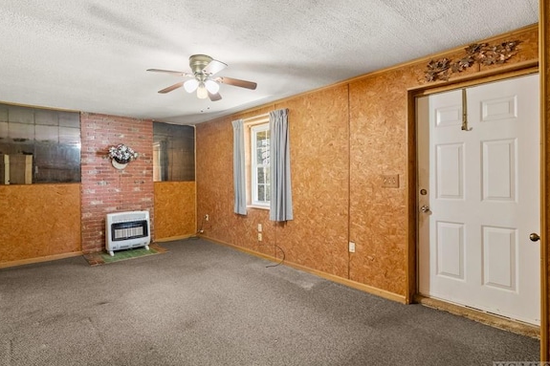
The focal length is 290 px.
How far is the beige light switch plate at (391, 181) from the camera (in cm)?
308.2
